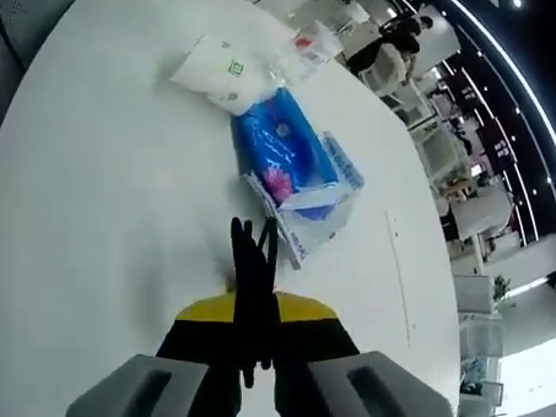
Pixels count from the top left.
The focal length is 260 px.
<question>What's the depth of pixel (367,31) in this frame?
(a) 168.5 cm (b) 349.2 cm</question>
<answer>b</answer>
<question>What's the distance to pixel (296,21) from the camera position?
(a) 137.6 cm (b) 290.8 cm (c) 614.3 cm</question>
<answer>b</answer>
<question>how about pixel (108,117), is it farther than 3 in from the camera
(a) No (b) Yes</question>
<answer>b</answer>
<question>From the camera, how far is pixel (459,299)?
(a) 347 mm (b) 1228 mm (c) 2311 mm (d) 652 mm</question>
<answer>b</answer>
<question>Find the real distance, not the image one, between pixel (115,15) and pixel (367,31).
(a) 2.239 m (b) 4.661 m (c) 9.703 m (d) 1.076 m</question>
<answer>b</answer>
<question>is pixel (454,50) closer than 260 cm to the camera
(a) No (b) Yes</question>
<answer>a</answer>
